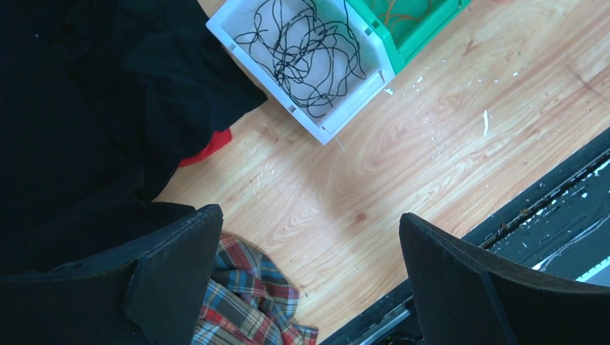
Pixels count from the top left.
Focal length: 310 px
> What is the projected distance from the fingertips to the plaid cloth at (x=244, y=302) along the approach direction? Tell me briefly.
Around 4.2 cm forward.
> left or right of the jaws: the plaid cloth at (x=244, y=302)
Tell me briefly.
Left, that's it.
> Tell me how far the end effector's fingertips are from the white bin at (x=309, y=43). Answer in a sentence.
The white bin at (x=309, y=43) is 30.3 cm away.
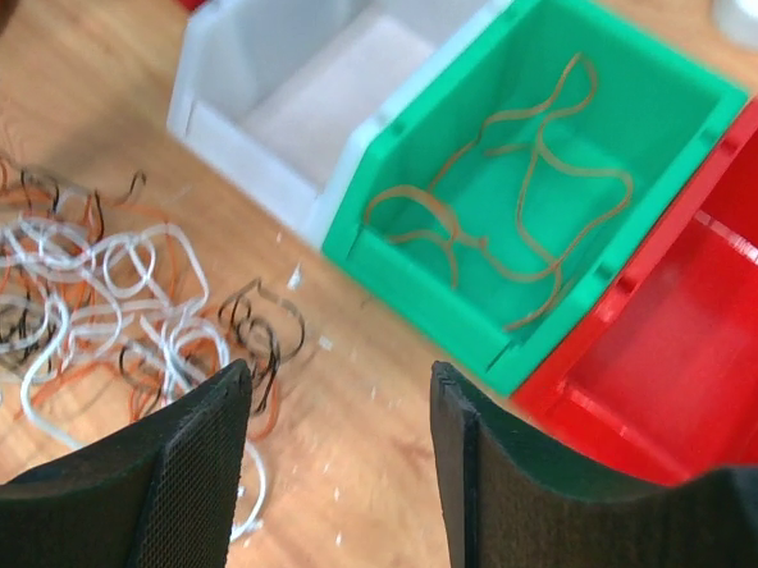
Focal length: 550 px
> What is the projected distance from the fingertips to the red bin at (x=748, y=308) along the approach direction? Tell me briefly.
Around 11.3 cm forward.
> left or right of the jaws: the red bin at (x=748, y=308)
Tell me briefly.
Right, that's it.
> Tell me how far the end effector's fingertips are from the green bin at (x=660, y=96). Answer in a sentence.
The green bin at (x=660, y=96) is 24.1 cm away.
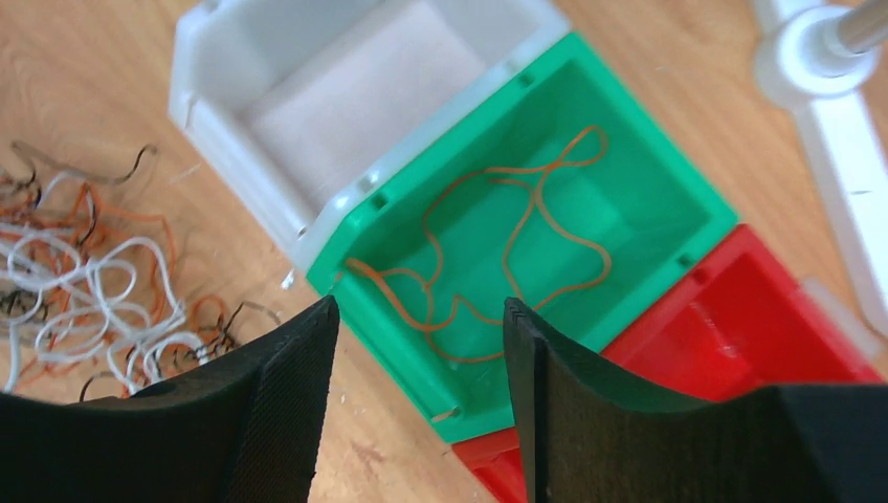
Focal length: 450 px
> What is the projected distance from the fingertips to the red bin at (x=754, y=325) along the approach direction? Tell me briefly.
Around 4.4 cm forward.
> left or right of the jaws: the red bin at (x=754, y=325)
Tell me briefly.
Right, that's it.
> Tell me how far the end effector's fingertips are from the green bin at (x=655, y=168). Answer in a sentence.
The green bin at (x=655, y=168) is 14.3 cm away.
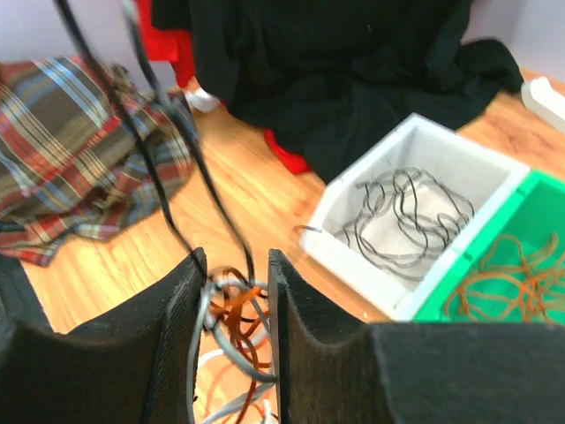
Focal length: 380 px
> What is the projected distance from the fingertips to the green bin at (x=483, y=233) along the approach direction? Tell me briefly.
Around 9.9 cm forward.
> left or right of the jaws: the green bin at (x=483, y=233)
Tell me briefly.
Right, that's it.
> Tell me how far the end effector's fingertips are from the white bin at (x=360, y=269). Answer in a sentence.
The white bin at (x=360, y=269) is 21.3 cm away.
